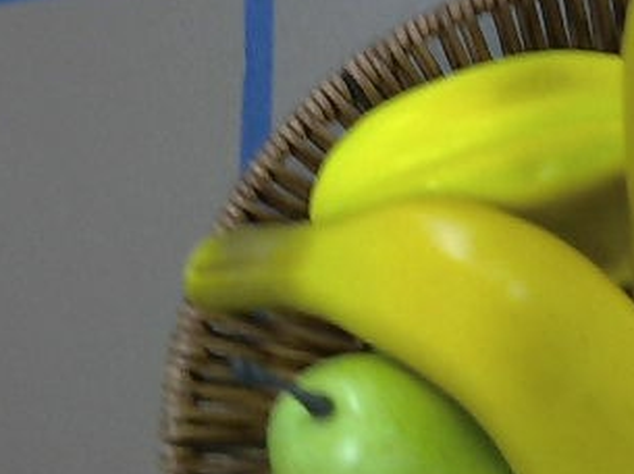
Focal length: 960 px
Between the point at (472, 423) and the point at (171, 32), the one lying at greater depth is the point at (171, 32).
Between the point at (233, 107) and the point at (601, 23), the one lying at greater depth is the point at (233, 107).
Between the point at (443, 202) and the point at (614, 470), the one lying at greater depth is the point at (443, 202).
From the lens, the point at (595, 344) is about 6 inches away.
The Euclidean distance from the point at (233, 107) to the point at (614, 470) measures 8 inches.
